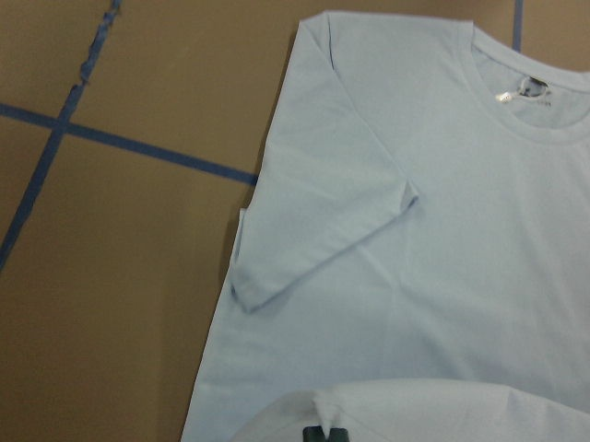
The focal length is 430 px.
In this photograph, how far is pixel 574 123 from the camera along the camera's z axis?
0.43 metres

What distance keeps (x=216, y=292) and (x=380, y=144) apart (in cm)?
19.0

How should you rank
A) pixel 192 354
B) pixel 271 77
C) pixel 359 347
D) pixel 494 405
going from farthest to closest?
pixel 271 77 → pixel 359 347 → pixel 192 354 → pixel 494 405

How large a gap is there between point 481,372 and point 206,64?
1.098 ft

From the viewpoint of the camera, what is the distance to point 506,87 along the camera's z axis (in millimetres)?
428

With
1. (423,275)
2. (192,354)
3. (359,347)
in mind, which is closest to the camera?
(192,354)

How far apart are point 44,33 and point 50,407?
0.924ft

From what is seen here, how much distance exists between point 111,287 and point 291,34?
26.8 cm

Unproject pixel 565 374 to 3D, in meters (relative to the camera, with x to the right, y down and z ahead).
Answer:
(0.219, 0.123, 0.346)

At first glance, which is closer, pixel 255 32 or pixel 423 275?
pixel 423 275

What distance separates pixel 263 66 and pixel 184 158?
11.2cm

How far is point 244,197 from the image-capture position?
0.34 m

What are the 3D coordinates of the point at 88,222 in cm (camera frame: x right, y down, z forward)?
(-14.7, -0.1, 30.5)

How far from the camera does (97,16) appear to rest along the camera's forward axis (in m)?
0.36

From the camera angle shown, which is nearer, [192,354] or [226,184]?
[192,354]

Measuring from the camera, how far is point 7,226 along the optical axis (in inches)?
11.53

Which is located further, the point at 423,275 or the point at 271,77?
the point at 271,77

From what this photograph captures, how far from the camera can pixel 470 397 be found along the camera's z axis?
0.24m

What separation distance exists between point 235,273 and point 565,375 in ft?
0.91

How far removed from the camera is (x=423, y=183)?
0.37 metres

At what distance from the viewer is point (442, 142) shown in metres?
0.39

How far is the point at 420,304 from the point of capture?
1.109 ft

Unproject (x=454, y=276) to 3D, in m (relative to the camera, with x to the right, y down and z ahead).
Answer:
(0.131, 0.044, 0.352)
